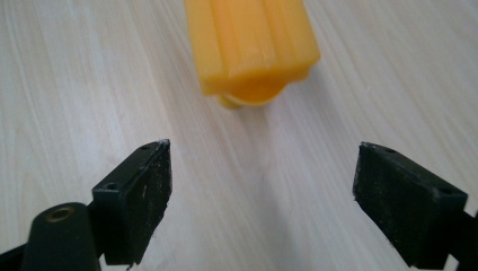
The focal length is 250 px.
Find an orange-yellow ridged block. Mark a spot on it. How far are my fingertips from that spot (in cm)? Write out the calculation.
Where the fingertips would meet: at (257, 149), depth ~ 11.2 cm
Orange-yellow ridged block: at (256, 52), depth ~ 13.4 cm
Ahead = object depth - fingertip depth = 13.4 - 11.2 = 2.2 cm
Right of the fingertips ~ 0.1 cm
Down from the fingertips ~ -5.2 cm
Straight-line distance = sqrt(ahead**2 + right**2 + down**2) = sqrt(2.2**2 + 0.1**2 + (-5.2)**2) = 5.6 cm
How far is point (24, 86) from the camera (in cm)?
21.6
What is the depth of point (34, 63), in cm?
22.2
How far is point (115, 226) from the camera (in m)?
0.064
